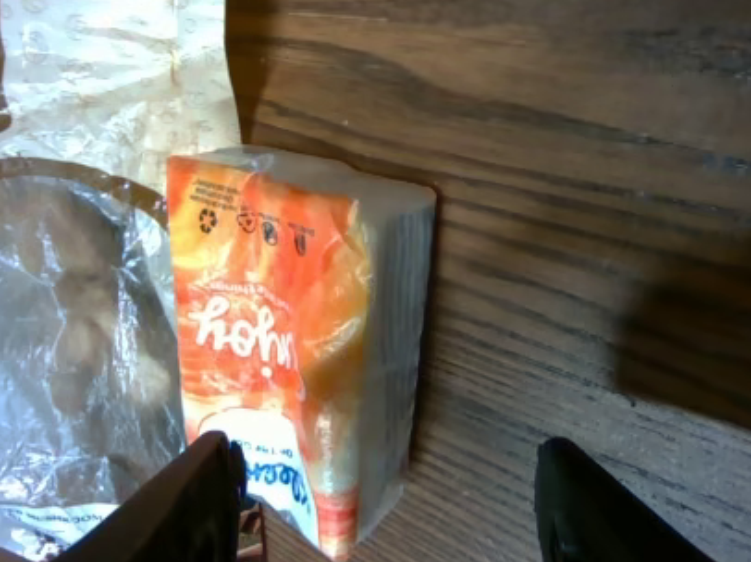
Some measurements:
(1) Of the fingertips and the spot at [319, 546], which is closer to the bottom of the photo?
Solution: The spot at [319, 546] is closer to the bottom edge than the fingertips.
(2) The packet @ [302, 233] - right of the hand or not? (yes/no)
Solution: no
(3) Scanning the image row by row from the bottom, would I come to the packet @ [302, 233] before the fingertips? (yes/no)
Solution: No.
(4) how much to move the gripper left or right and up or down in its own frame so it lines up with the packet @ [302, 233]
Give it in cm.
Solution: It's 1.7 cm left and 3.1 cm up in the gripper's frame.
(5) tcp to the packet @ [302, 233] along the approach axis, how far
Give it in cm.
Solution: 2.1 cm more.
